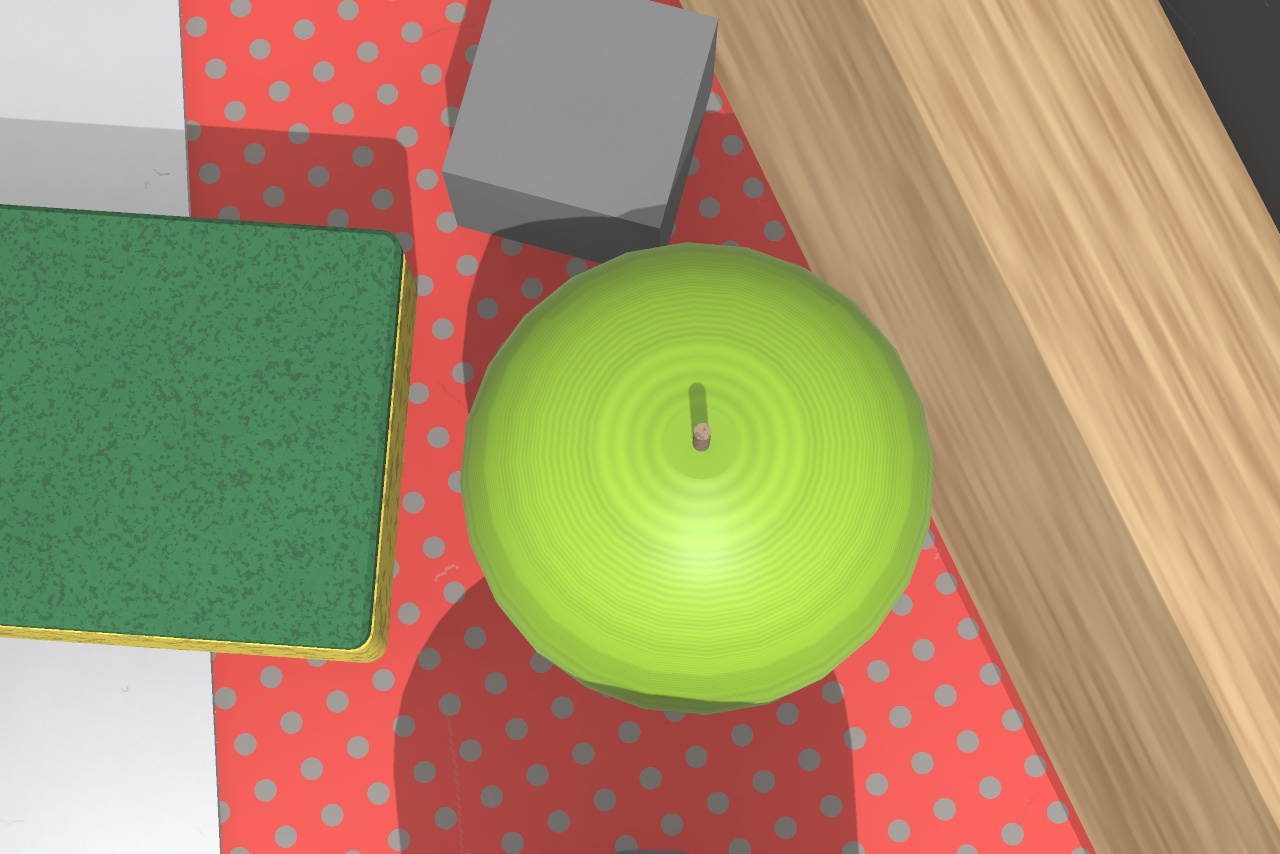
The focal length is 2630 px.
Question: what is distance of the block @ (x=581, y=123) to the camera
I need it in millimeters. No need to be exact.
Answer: ~424 mm

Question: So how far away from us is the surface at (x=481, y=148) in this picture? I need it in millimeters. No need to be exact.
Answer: ~423 mm

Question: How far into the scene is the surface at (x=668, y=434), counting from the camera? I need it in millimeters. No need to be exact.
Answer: ~383 mm

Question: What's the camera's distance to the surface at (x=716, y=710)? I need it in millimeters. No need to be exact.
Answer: ~407 mm

